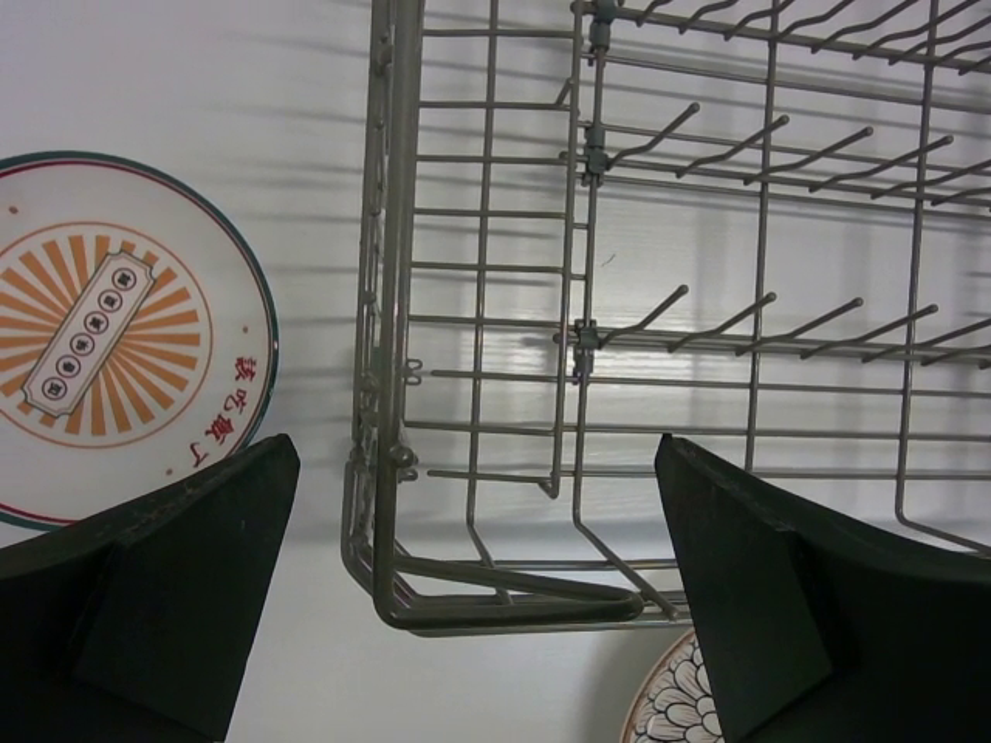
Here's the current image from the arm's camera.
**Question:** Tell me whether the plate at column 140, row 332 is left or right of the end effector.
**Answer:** left

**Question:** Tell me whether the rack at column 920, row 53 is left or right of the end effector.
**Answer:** right

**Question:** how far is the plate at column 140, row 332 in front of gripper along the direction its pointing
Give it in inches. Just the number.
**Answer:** 5.8

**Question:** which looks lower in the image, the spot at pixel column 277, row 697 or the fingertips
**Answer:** the spot at pixel column 277, row 697

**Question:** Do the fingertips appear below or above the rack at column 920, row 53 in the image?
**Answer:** below

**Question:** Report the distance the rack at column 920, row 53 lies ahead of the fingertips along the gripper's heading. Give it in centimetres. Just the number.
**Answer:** 33.9

